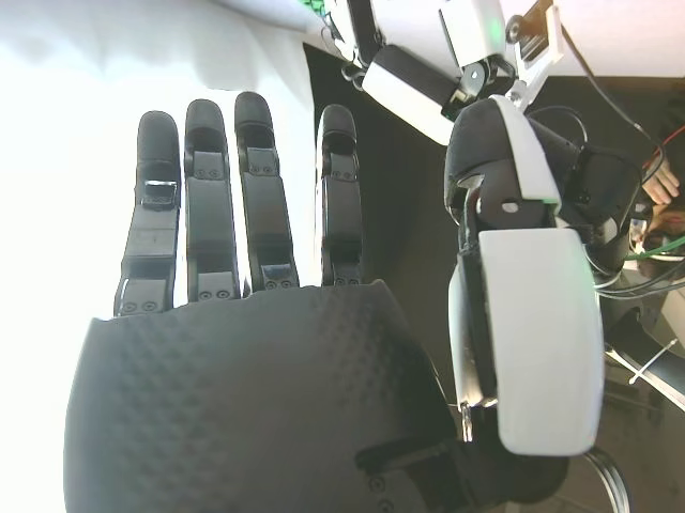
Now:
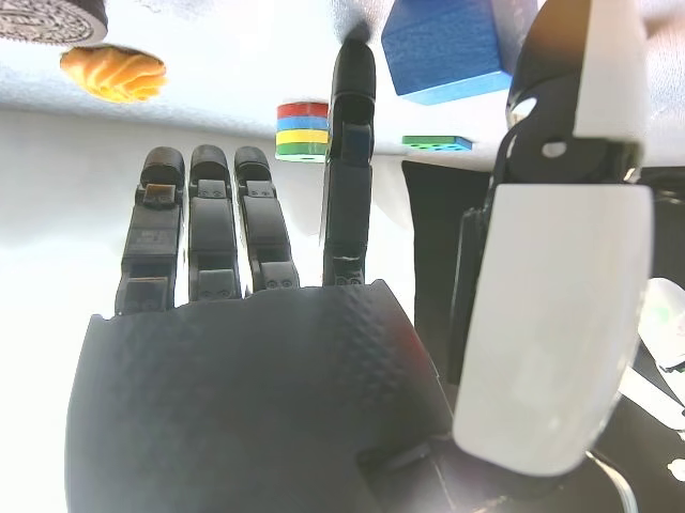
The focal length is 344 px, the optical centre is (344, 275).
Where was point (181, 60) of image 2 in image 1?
out of view
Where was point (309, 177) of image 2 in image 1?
[226, 25]
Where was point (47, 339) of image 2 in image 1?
out of view
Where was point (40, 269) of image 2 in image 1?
out of view
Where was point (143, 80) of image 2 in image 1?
out of view
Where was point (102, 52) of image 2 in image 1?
out of view
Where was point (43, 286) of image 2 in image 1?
out of view
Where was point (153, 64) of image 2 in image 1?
out of view
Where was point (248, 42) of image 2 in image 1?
out of view
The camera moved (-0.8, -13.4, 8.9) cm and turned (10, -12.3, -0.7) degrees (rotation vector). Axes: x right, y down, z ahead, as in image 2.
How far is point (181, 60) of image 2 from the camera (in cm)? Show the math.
Same point in image 1: out of view, so can't triangulate
Estimated depth ≈ 15.7 cm
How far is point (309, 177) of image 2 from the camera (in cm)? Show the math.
Same point in image 1: (226, 25)
Lens distortion: too large to triangulate
Estimated depth ≈ 44.0 cm
